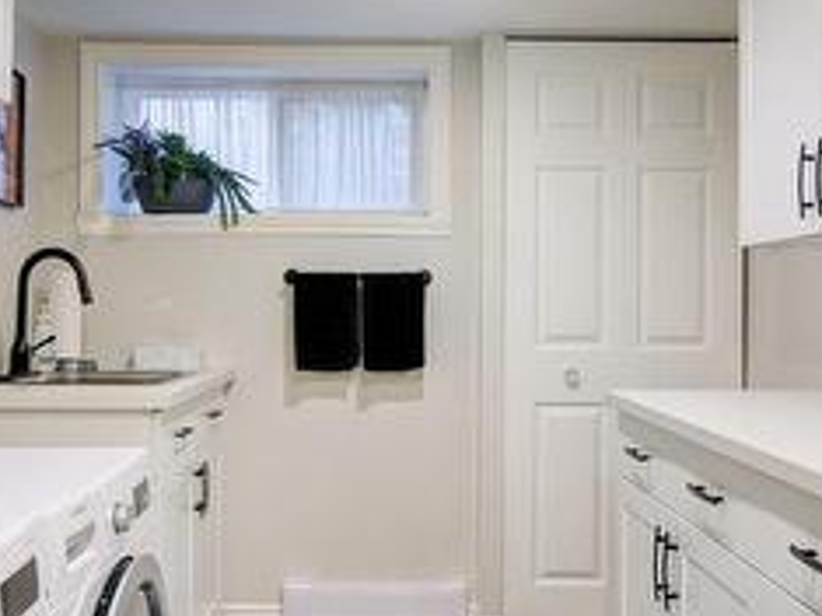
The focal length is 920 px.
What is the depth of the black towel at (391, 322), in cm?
332.1
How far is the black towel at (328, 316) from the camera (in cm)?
331.4
